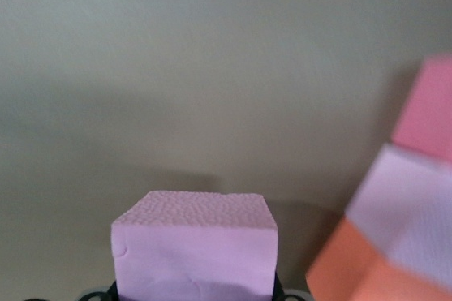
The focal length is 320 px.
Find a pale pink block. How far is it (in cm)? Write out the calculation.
Position in the image: (195, 254)
Edge pixels: (115, 272), (274, 272)
Size in the image = 274 − 115 = 159 px
Real size ≈ 5.6 cm
Distance from the camera = focal length × real size / size in the image = 320 × 5.6 / 159 = 11.3 cm
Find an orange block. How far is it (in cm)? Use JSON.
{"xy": [350, 272], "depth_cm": 19.8}
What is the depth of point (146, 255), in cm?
10.8
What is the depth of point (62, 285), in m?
0.25
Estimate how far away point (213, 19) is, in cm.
20.3
